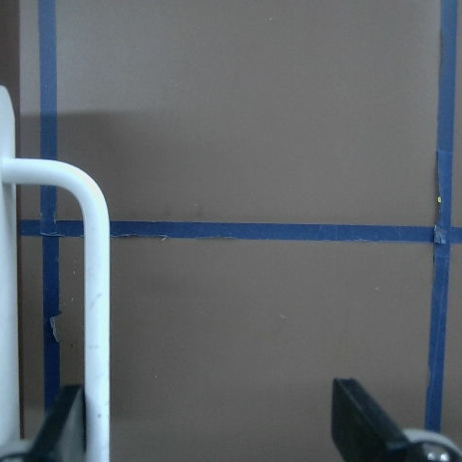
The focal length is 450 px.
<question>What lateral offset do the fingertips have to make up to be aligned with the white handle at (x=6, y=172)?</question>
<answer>Left 2.6 inches</answer>
